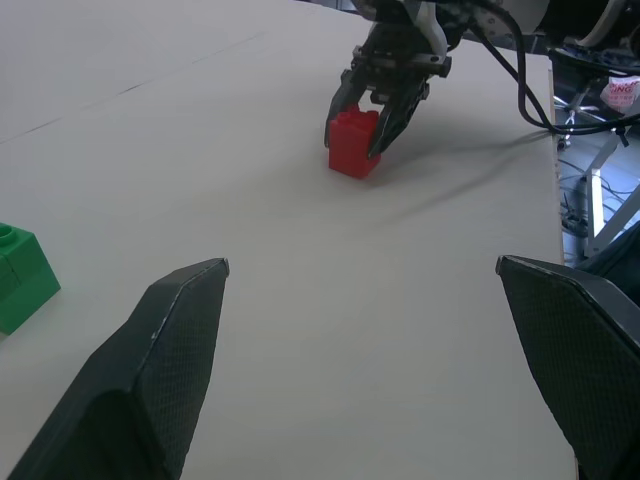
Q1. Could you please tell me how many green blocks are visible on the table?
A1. One green block

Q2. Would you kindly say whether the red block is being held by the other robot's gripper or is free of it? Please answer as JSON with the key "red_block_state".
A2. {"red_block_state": "held"}

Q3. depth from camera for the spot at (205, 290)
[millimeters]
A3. approx. 86mm

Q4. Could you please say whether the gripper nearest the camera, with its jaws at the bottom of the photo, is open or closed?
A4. The gripper nearest the camera is open.

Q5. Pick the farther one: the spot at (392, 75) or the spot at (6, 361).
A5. the spot at (392, 75)

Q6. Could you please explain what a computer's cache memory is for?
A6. Cache memory keeps frequently used data close to the processor so that it can be accessed more quickly.

